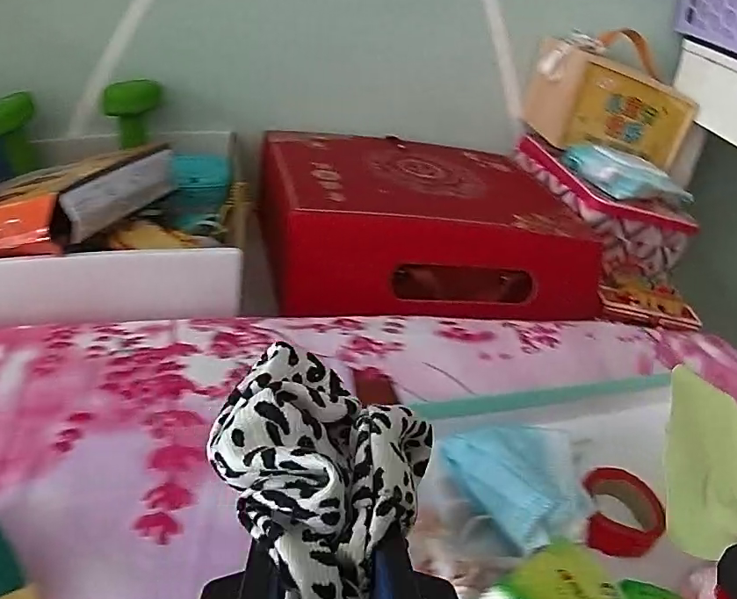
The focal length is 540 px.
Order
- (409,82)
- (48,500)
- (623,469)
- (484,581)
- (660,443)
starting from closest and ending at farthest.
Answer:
(484,581), (48,500), (623,469), (660,443), (409,82)

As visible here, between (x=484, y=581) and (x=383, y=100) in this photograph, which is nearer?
(x=484, y=581)

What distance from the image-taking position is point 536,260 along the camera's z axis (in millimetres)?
523

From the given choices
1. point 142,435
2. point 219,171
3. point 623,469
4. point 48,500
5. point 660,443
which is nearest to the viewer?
point 48,500

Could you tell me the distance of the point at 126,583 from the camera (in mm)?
202

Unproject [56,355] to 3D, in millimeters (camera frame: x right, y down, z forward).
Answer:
(-208, 31, 318)

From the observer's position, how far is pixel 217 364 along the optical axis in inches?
13.24

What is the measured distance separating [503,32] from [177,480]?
2.173 ft

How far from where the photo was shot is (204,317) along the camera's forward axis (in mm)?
398

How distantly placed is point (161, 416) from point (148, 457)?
0.100ft

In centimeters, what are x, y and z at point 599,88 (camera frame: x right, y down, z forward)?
(28.8, -27.3, 59.8)

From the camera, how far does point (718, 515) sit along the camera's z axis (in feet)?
0.550

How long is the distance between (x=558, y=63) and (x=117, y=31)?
52.6 centimetres

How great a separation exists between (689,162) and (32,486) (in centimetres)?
85.4

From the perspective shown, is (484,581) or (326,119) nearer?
(484,581)

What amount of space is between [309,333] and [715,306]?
1.056m

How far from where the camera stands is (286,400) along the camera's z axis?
0.394 ft

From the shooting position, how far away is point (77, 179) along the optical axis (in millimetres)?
365

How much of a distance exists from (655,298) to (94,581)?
0.647m

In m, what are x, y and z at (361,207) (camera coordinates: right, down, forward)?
(-0.005, -0.082, 0.475)

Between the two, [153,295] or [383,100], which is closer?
[153,295]

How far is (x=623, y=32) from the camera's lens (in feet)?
2.043

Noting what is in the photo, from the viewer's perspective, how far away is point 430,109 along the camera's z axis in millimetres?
690
